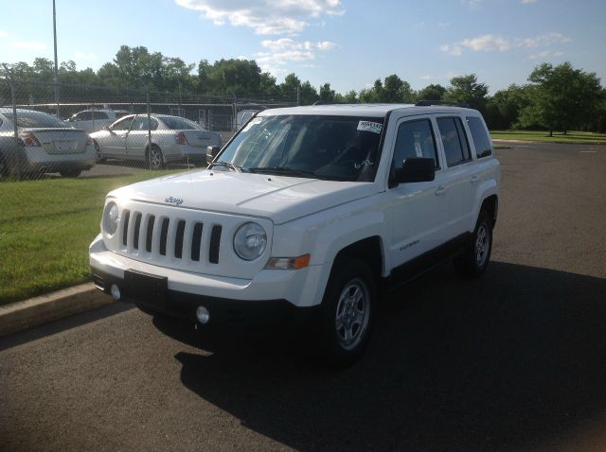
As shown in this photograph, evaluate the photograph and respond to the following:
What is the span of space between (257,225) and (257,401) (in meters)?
1.14

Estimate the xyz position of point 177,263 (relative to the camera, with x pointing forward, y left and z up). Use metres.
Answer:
(3.95, 0.83, -0.25)

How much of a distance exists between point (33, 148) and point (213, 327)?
985cm

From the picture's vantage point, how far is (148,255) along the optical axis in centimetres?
414

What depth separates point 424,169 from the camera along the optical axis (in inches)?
184

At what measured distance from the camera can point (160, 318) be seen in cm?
526

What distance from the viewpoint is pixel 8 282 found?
5570 millimetres

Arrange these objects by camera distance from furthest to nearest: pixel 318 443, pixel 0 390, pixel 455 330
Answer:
pixel 455 330
pixel 0 390
pixel 318 443

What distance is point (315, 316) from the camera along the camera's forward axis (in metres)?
3.88

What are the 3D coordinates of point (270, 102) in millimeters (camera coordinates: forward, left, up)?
(21453, 1169, 4422)

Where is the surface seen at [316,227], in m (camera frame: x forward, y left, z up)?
(3.90, -0.09, -0.01)

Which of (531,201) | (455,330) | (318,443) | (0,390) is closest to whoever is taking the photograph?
(318,443)

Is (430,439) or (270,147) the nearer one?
(430,439)

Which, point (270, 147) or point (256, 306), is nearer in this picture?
point (256, 306)

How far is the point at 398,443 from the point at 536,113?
61.8m

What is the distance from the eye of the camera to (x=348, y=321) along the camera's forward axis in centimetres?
441

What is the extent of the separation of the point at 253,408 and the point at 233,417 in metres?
0.17

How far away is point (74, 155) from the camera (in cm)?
1275

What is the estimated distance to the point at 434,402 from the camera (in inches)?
154

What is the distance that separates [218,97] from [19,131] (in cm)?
650

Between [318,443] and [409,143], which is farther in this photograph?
[409,143]

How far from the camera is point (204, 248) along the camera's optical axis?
3859mm

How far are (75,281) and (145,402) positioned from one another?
2309 mm
